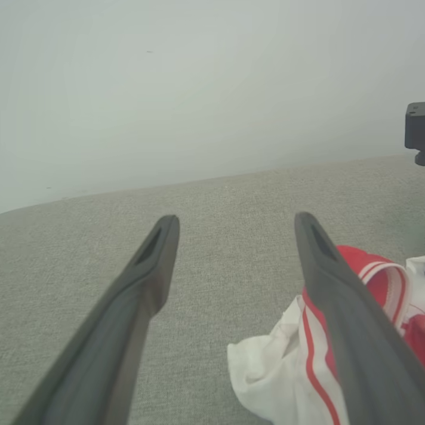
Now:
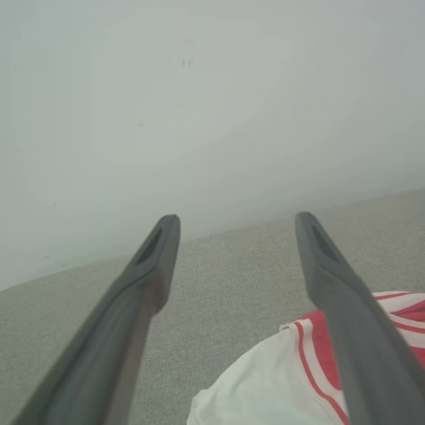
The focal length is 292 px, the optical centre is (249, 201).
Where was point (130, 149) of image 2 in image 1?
[136, 77]
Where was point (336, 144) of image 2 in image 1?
[361, 93]
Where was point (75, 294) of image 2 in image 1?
[68, 221]
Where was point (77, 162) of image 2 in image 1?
[79, 87]
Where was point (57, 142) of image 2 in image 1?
[57, 62]
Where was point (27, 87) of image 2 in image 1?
out of view
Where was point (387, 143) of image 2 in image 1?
[417, 98]
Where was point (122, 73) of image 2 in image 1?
out of view
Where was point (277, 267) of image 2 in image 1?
[281, 213]
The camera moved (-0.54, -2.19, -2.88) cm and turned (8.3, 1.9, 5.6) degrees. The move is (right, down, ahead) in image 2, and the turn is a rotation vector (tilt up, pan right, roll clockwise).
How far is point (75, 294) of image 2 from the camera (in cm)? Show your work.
In image 1: (68, 221)
Lens distortion: small
With the camera's turn undone = (68, 221) rotated by (-8.3, -1.9, -5.6) degrees = (55, 284)
Parallax in x = 55 - 75 = -20 px
Pixels from centre = 55 - 249 = -194 px
Depth = (focal length * move right - pixels from centre * move ahead) / parallax = (292 * (-0.54) - (-194) * (-2.88)) / (-20) = (-157.68 - 558.72) / (-20) = -716.4 / (-20) = 35.8 cm
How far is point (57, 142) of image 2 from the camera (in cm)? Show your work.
In image 1: (57, 62)
Lens distortion: too large to triangulate
Estimated depth ~ 51.4 cm
